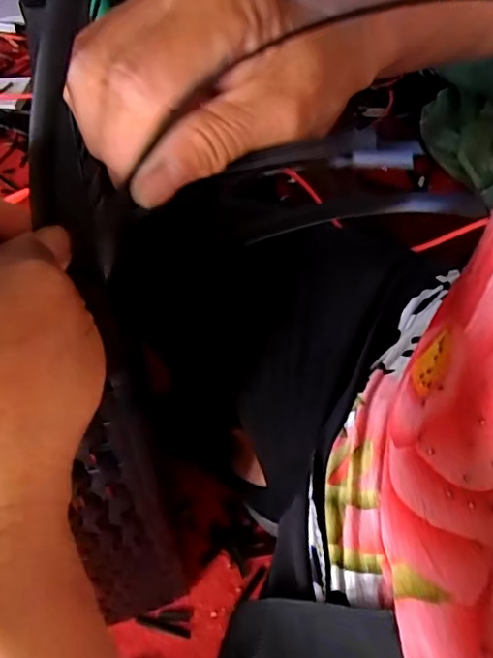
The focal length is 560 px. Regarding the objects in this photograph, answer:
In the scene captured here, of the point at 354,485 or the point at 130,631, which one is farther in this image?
the point at 130,631

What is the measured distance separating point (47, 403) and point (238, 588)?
2.153ft

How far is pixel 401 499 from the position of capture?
227 mm

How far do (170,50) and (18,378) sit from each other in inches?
3.67

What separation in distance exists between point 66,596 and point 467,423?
144 mm

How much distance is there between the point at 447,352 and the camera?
8.90 inches

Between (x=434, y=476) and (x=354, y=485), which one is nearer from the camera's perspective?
(x=434, y=476)

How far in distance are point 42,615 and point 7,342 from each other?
5.3 cm

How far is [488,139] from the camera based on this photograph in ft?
3.298

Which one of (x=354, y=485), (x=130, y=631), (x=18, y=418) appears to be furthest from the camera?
(x=130, y=631)

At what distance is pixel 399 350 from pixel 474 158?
80.7 cm

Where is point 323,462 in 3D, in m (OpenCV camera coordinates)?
(0.042, 0.071, 0.324)

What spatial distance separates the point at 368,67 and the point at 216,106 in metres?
0.082

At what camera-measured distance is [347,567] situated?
28.3 centimetres

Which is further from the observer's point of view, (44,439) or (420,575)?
(420,575)

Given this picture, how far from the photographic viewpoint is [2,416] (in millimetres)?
116

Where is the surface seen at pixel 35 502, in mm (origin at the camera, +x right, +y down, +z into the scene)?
(-44, 35, 119)

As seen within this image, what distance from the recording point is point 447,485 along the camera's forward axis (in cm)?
21.1

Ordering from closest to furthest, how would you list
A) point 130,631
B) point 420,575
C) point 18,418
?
point 18,418 < point 420,575 < point 130,631

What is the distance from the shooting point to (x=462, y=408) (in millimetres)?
210

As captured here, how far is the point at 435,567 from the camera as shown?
8.19 inches

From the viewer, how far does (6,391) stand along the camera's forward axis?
0.118m

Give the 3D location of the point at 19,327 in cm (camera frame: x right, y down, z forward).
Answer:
(-5.0, -0.1, 12.1)
